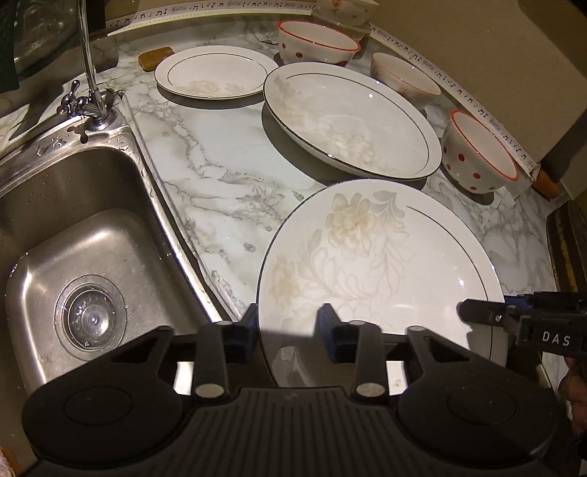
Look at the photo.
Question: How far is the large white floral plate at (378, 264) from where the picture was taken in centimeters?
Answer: About 20.4 cm.

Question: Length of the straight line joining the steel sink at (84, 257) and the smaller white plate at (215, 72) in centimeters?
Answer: About 29.9 cm.

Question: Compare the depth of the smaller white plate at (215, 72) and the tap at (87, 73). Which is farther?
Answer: The smaller white plate.

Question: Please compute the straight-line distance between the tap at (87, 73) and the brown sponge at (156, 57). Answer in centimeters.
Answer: About 12.7 cm.

